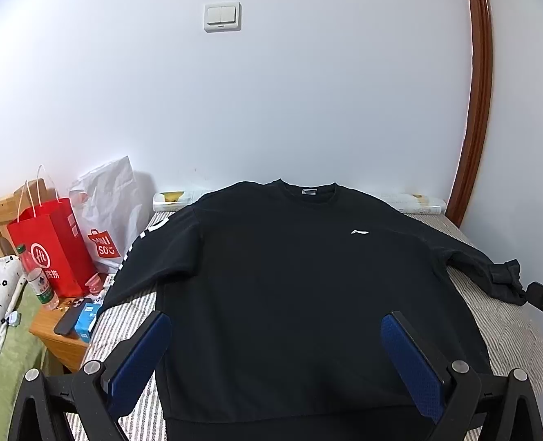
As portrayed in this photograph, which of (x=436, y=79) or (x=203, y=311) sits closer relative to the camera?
(x=203, y=311)

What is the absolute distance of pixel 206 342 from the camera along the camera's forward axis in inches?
12.22

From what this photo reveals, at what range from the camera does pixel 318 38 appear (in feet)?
1.542

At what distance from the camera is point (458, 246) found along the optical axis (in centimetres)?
45.1

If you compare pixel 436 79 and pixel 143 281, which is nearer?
pixel 143 281

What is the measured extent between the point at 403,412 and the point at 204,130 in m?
0.675

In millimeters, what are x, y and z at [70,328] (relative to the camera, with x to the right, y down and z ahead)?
(-503, 253, 427)

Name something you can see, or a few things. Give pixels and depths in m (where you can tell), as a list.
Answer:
- wooden nightstand (60, 337)
- black sweatshirt (292, 292): 0.396 m
- red paper bag (52, 252)
- white shopping bag (109, 211): 0.542 m
- striped bed (517, 325)

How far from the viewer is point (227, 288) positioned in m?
0.403

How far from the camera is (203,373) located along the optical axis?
0.874 ft

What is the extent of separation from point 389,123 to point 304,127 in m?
0.230

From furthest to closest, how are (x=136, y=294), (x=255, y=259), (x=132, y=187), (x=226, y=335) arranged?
(x=132, y=187) > (x=255, y=259) > (x=136, y=294) > (x=226, y=335)

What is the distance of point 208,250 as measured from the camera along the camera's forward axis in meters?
0.484

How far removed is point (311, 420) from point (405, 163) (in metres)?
0.670

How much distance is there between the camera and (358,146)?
61.4cm

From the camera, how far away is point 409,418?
0.190 meters

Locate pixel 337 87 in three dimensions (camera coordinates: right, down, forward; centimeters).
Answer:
(15.7, -32.8, 53.5)

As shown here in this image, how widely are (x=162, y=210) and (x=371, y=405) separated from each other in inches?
24.42
